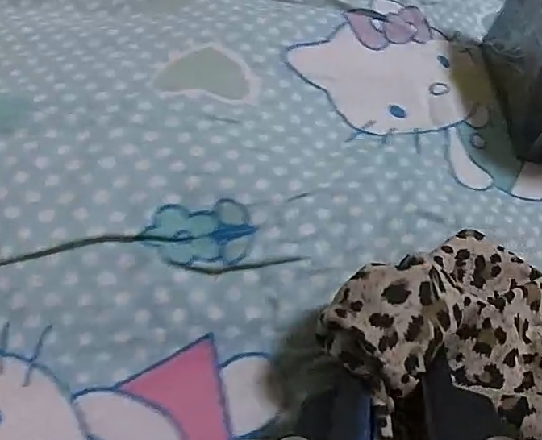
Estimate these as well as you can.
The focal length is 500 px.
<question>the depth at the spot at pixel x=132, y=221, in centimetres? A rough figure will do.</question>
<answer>The spot at pixel x=132, y=221 sits about 12 cm away.</answer>
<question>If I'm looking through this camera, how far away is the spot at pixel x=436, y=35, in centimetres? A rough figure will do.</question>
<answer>Approximately 19 cm.</answer>
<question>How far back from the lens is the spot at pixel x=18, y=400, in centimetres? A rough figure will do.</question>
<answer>About 10 cm from the camera.</answer>
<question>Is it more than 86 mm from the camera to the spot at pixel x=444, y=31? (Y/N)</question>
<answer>Y.</answer>
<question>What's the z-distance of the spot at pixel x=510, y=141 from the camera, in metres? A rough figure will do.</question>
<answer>Roughly 0.18 m.</answer>
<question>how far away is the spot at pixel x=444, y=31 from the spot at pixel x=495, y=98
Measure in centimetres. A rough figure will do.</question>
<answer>Somewhere around 4 cm.</answer>
